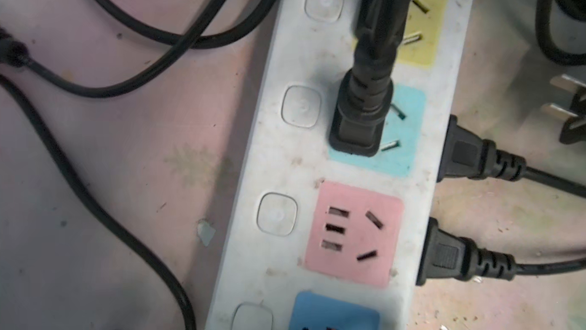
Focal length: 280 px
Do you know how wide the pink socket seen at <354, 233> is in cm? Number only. 3.3
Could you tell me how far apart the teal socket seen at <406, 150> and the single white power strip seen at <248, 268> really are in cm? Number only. 7.4
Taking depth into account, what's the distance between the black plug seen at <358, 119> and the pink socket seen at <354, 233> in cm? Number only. 4.1
